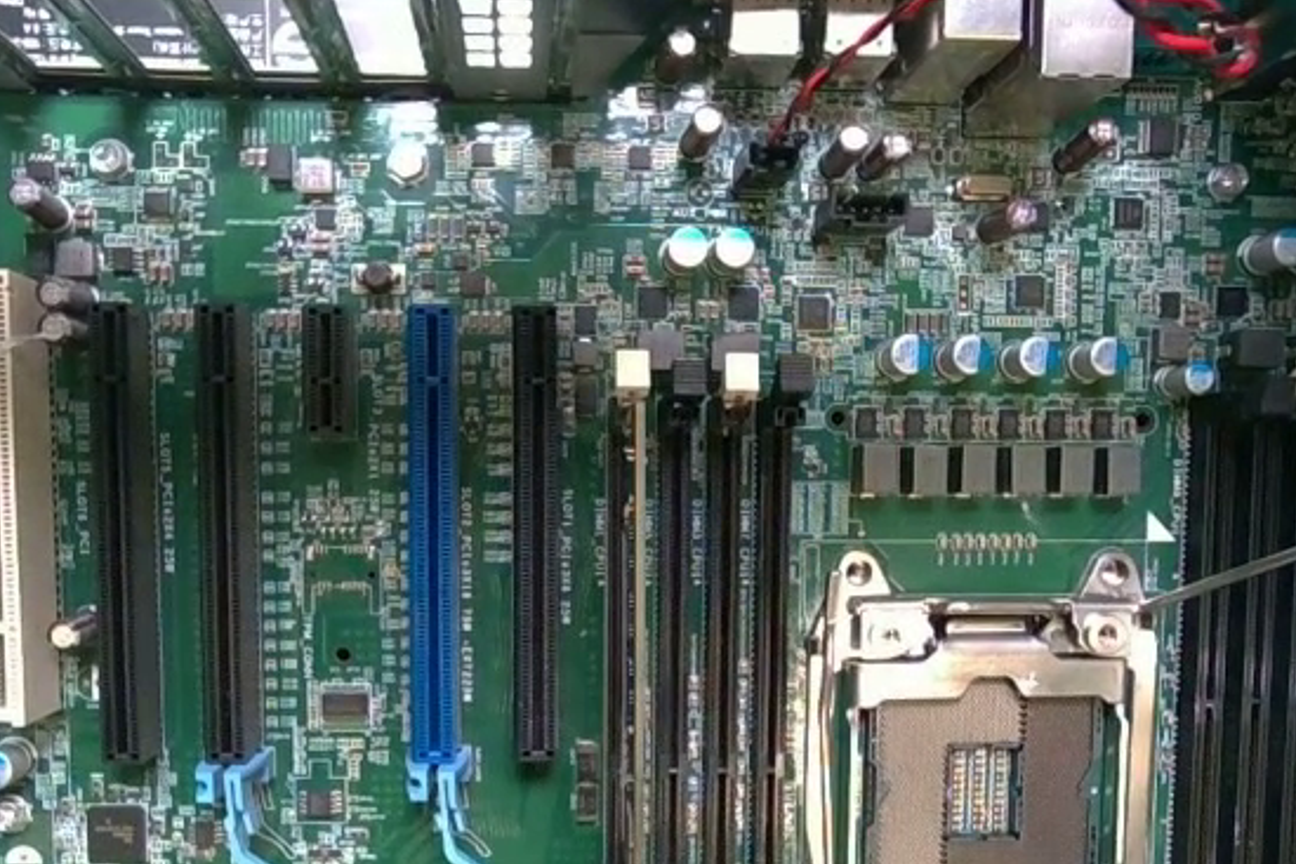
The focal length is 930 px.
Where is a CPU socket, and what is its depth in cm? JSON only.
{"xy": [981, 728], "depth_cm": 19.8}
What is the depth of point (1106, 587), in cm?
19.9
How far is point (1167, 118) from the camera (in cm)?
19.4
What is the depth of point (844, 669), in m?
0.195
